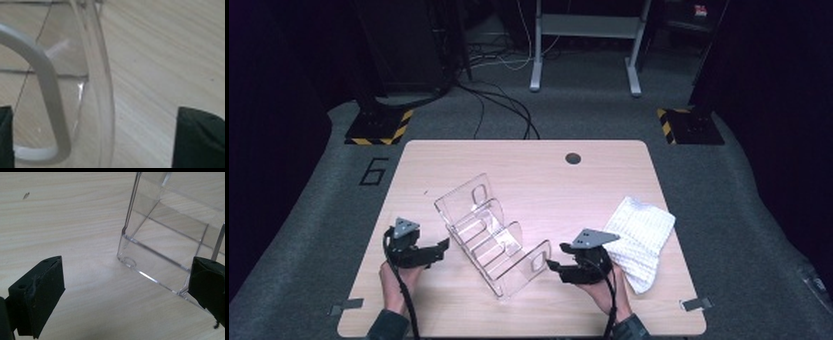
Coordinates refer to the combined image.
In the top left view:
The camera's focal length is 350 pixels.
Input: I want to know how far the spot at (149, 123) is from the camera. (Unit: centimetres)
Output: Roughly 21 cm.
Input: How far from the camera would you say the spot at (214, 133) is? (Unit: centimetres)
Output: Close to 8 cm.
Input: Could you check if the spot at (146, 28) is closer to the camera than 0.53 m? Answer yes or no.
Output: yes
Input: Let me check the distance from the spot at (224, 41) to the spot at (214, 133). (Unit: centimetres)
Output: I'd say 18 cm.
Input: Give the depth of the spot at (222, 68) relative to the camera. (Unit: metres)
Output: Somewhere near 0.24 m.
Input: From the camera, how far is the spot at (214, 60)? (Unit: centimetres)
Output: Roughly 24 cm from the viewpoint.
